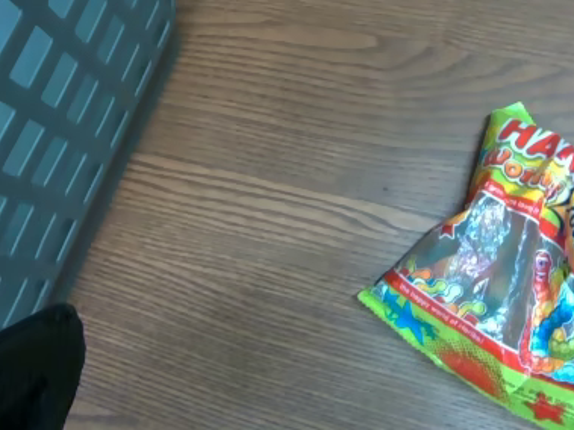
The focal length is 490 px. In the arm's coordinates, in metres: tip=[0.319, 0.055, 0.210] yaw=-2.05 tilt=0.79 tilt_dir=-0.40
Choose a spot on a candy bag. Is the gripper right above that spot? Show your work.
Candy bag: pixel (489, 296)
Where the gripper would land: (360, 332)
Error right in the image ≈ 0.070 m
Error up in the image ≈ 0.019 m
Image right, in the arm's axes = (cos(yaw), sin(yaw)) = (cos(-2.05), sin(-2.05)) = (-0.461, -0.887)
Image up, in the arm's axes = (-sin(yaw), cos(yaw)) = (0.887, -0.461)
Move = error right × image right + error up × image up = 0.070 × (-0.461, -0.887) + 0.019 × (0.887, -0.461) = (-0.015, -0.071) m
New position = tip + move = (0.319, 0.055) + (-0.015, -0.071) = (0.304, -0.016) m
Length of the move = √((-0.015)² + (-0.071)²) = 0.073 m
Lined up (within 0.02 m)? 0.073 ≥ 0.02, so no
